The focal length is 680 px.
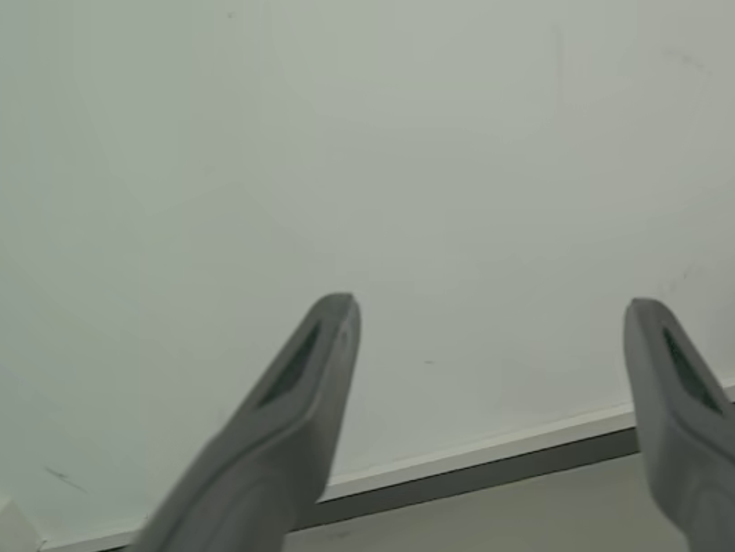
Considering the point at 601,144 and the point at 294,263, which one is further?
the point at 294,263

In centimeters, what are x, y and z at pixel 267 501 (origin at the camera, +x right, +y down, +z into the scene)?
(-1.1, 2.6, 8.1)

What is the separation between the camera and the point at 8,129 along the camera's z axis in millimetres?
757

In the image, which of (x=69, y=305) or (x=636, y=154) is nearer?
(x=636, y=154)

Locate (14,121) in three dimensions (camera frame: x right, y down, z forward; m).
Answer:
(-0.352, -0.157, 0.751)

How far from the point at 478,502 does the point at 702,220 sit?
0.44 meters

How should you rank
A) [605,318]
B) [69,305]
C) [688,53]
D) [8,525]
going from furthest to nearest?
[8,525]
[69,305]
[605,318]
[688,53]

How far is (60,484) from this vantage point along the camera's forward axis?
996mm

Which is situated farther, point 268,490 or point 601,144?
point 601,144

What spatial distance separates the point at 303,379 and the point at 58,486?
1.03 metres

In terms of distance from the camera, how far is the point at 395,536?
0.85 metres

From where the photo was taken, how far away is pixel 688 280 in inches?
25.66

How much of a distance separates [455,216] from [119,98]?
346 millimetres

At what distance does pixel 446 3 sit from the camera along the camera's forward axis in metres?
0.59

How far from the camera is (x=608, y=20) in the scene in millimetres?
562

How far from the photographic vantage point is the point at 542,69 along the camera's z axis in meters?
0.59

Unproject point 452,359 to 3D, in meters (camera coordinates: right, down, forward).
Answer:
(0.094, 0.095, 0.761)

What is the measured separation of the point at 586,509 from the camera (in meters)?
0.73

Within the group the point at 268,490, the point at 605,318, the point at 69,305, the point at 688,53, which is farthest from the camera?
the point at 69,305

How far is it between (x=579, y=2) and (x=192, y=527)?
590mm

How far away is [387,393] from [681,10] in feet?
1.69

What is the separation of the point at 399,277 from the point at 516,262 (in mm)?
126

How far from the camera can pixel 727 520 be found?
0.07 m
